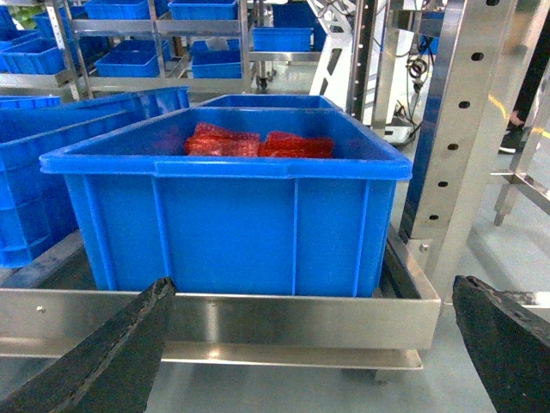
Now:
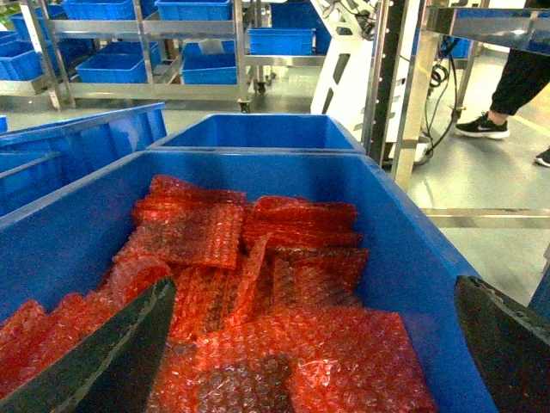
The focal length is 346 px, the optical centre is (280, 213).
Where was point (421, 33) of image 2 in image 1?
[388, 28]
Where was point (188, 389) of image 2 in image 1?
hidden
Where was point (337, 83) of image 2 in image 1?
[330, 74]
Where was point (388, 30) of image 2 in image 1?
[363, 25]
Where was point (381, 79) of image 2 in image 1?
[359, 64]
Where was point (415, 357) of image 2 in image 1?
hidden
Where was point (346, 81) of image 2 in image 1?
[338, 72]
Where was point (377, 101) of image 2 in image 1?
[356, 82]
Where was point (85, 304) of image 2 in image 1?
hidden
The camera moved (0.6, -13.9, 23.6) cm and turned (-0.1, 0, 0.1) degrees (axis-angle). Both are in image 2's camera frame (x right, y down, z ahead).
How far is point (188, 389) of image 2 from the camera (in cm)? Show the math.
Same point in image 1: hidden, so can't triangulate
Depth ≈ 22.4 cm
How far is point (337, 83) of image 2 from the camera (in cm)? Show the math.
Same point in image 1: (330, 74)
Lens distortion: small
With the camera's turn undone = (330, 74) rotated by (0.1, 0, -0.1) degrees = (330, 73)
Parallax in y = 73 − 83 = -10 px
Pixels from centre = 73 − 213 = -140 px
Depth = (focal length × move down − pixels from centre × move ahead) / parallax = (346 × (-13.9) − (-140) × 23.6) / (-10) = (-4809.4 − (-3304)) / (-10) = -1505.4 / (-10) = 150.5 cm
